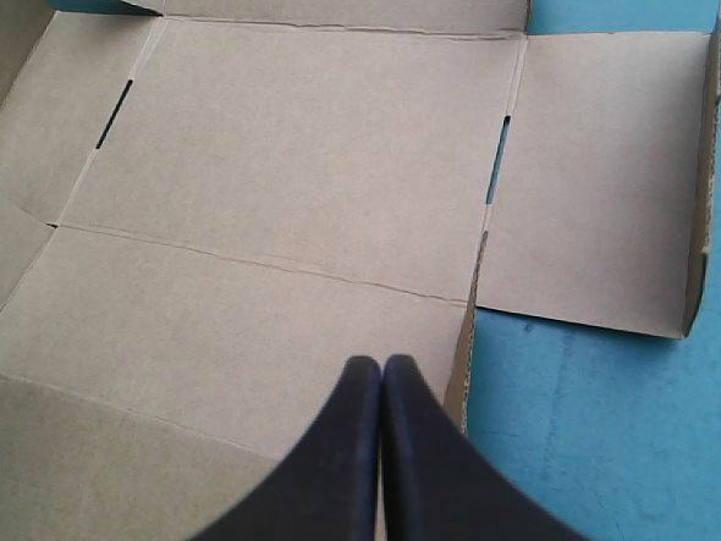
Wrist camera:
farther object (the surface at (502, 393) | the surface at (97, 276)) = surface at (97, 276)
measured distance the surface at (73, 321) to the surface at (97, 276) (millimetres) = 30
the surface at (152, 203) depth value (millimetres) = 396
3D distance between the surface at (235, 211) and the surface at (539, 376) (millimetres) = 205
